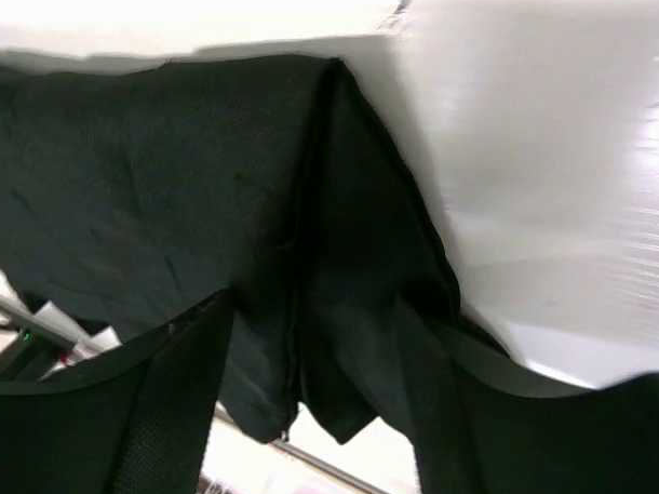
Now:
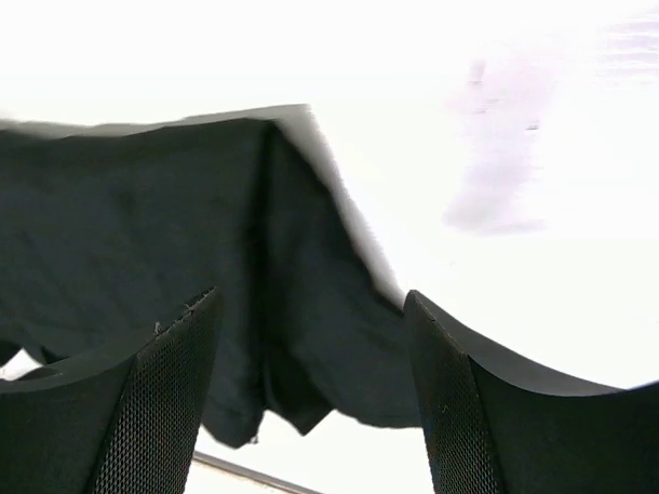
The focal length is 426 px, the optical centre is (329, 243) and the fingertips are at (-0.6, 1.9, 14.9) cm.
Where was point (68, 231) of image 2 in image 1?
[61, 195]
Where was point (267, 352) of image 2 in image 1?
[304, 355]
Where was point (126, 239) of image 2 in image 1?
[127, 214]
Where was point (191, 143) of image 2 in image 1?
[204, 90]
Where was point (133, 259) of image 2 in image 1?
[137, 237]
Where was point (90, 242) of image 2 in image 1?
[87, 210]
